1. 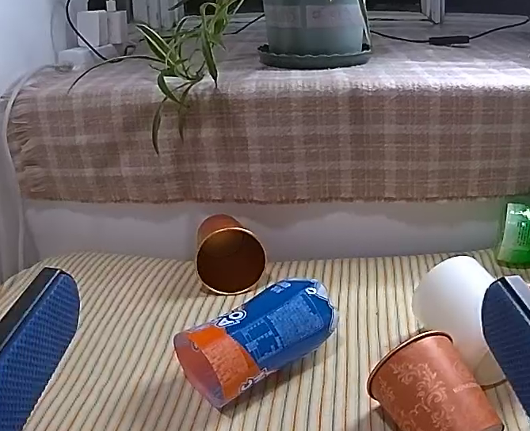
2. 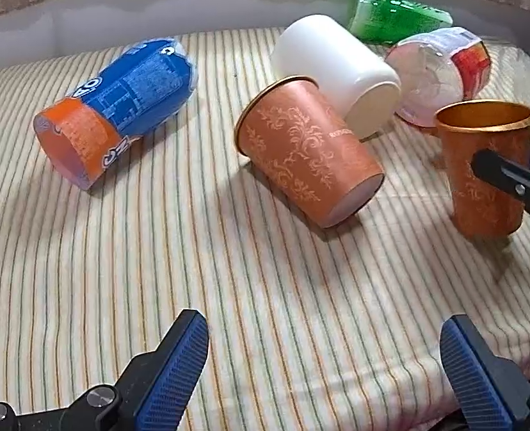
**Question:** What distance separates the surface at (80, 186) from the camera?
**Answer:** 257 millimeters.

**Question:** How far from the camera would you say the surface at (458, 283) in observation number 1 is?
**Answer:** 364 millimeters.

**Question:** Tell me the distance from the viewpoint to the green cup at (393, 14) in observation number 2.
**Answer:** 381 millimeters.

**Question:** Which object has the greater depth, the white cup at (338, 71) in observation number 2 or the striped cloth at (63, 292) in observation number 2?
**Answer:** The white cup.

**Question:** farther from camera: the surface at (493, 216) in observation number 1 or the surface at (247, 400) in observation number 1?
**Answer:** The surface at (493, 216) in observation number 1.

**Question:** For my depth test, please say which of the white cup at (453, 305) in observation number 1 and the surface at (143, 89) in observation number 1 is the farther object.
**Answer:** The surface at (143, 89) in observation number 1.

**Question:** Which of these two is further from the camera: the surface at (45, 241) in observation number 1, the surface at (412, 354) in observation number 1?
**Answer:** The surface at (45, 241) in observation number 1.

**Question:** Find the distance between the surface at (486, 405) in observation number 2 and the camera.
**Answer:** 70 millimeters.

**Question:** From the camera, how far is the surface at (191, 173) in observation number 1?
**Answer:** 524 millimeters.

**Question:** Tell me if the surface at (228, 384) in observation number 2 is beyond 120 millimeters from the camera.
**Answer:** Yes.

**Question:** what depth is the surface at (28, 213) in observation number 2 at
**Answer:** 247 millimeters.

